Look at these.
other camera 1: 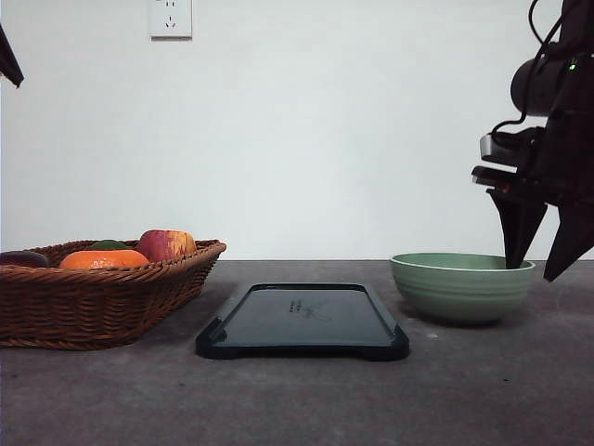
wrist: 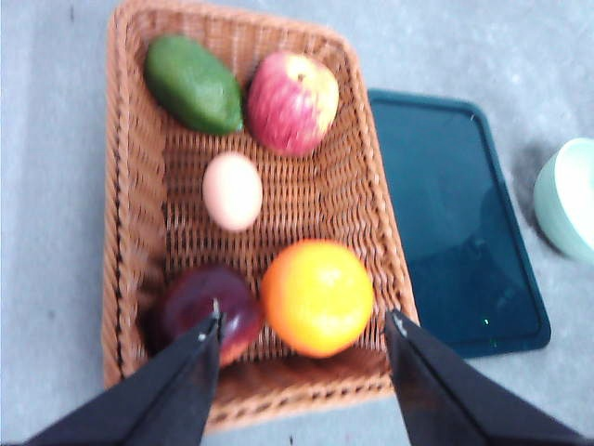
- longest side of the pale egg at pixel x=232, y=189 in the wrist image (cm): 6.0
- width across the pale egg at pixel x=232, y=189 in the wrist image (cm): 4.3
